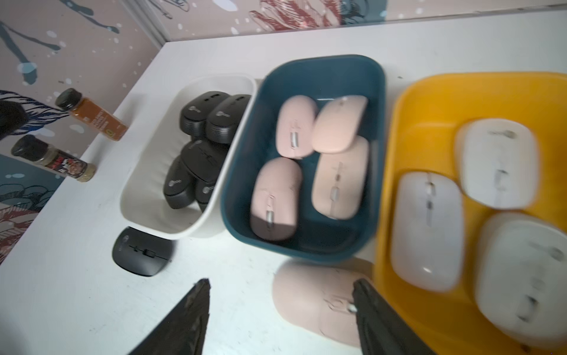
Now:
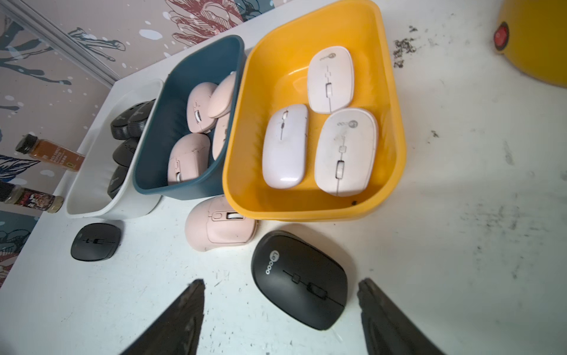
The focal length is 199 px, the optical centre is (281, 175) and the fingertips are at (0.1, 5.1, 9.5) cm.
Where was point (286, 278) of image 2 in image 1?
out of view
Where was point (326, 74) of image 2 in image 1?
[499, 156]
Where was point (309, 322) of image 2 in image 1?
out of view
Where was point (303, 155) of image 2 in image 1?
[460, 258]
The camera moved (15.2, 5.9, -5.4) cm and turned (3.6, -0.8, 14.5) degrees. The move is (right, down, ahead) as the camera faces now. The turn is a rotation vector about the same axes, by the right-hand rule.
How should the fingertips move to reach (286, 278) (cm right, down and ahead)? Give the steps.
Same point in image 1: out of view, so can't triangulate
Depth by eye ~ 17.7 cm
Right of the camera ~ 0.5 cm
Down from the camera ~ 8.5 cm
From the fingertips = (right, down, depth) - fingertips = (0.5, 8.5, 17.7) - (0.1, 5.1, 9.5) = (0.4, 3.4, 8.2) cm
Between the fingers? no
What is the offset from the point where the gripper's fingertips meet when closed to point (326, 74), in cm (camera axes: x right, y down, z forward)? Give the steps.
Same point in image 1: (499, 156)
Lens distortion: small
Without the rotation = (499, 156) rotated by (-3.6, 0.8, -14.5) degrees = (492, 114)
Disparity in x = 492 - 326 = 166 px
Pixels from centre = 492 - 281 = 211 px
Depth = (focal length * move right - pixels from centre * move ahead) / disparity = (199 * 15.2 - 211 * (-5.4)) / 166 = (3024.8 - (-1139.4)) / 166 = 4164.2 / 166 = 25.1 cm
Right of the camera ~ 5.6 cm
Down from the camera ~ -11.9 cm
From the fingertips = (right, down, depth) - fingertips = (5.6, -11.9, 25.1) - (0.1, 5.1, 9.5) = (5.5, -17.0, 15.6) cm
Between the fingers? no
